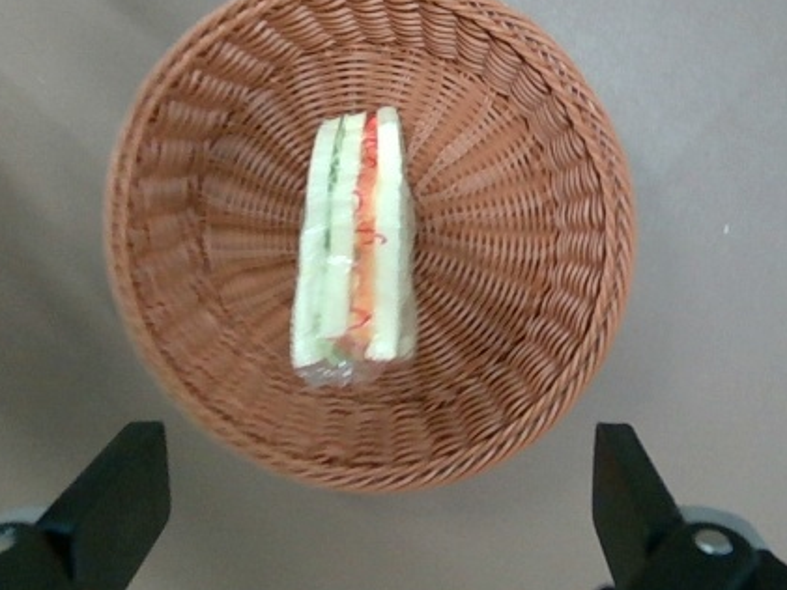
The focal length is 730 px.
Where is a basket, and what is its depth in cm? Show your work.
Location: (529, 230)
Endpoints: (126, 125), (613, 330)
Size in pixels = √((613 - 126)² + (330 - 125)²) = 528 px
Real size ≈ 28.9 cm
Depth = focal length · real size / size in pixels = 730 · 28.9 / 528 = 40.0 cm
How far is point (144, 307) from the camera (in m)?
0.417
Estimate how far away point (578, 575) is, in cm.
47.1
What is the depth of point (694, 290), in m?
0.440
